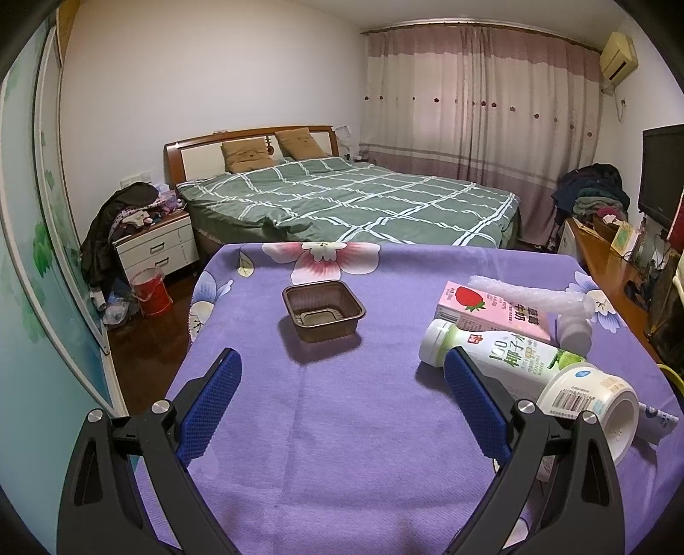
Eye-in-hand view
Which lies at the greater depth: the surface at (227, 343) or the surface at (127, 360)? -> The surface at (127, 360).
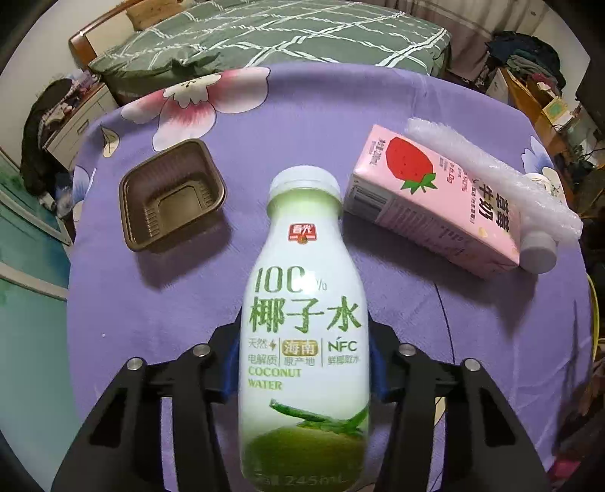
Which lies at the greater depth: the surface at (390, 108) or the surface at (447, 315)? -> The surface at (390, 108).
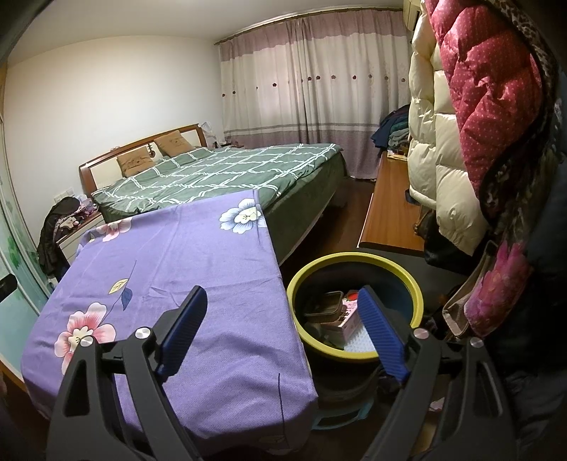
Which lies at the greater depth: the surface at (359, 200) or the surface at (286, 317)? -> The surface at (359, 200).
